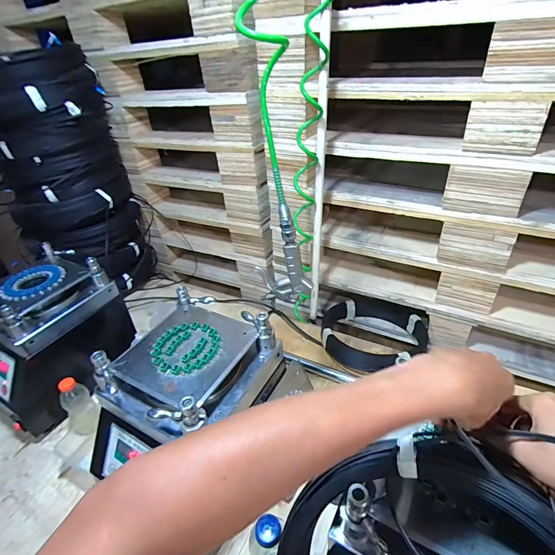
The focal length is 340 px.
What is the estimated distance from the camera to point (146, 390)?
48.0 centimetres

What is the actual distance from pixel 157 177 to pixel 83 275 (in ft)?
1.708

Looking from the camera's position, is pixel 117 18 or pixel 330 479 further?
pixel 117 18

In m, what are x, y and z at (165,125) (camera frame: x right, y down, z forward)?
(-0.391, -0.538, 1.184)

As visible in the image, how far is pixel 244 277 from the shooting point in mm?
1174

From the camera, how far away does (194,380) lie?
48.5cm

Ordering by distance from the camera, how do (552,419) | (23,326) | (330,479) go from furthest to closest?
1. (23,326)
2. (330,479)
3. (552,419)

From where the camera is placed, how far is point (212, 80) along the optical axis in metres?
0.827

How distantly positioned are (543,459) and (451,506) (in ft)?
0.342

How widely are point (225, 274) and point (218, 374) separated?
0.760 meters

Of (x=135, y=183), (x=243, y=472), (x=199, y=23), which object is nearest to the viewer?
(x=243, y=472)

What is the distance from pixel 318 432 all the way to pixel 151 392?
1.056 ft

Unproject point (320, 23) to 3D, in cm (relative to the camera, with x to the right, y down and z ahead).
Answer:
(7.9, -46.8, 60.8)

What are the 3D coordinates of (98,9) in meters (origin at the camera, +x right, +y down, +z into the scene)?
(-0.505, -0.758, 0.940)

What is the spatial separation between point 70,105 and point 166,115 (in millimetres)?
358

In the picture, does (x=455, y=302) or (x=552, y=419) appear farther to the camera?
(x=455, y=302)

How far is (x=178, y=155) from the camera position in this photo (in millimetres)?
1239

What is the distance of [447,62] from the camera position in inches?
39.00

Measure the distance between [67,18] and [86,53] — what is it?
0.424 feet

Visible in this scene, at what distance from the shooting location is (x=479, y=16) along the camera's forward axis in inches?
21.05

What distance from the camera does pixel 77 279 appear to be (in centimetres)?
74.2

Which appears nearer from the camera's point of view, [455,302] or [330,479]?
[330,479]

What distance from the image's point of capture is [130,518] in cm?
19.6
